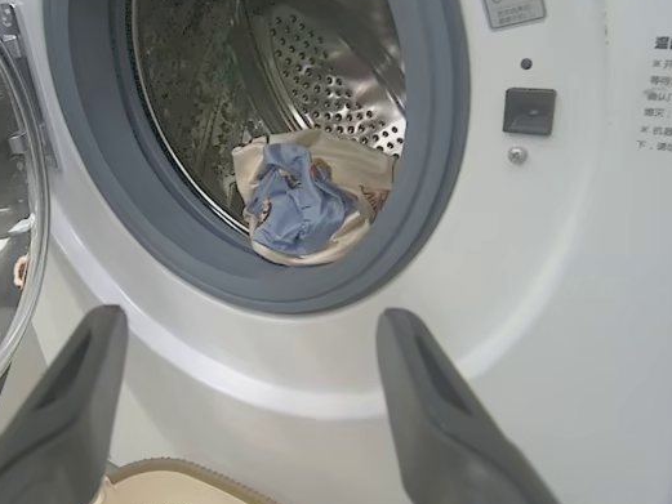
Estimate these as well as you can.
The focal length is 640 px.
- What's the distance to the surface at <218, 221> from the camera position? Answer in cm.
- 56.0 centimeters
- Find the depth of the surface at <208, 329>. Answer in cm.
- 52.7 centimeters
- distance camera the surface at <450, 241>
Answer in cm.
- 37.8 centimeters
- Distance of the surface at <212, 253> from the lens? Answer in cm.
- 52.0 centimeters
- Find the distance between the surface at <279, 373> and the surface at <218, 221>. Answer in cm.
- 15.1 centimeters
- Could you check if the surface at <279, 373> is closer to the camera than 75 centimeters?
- yes
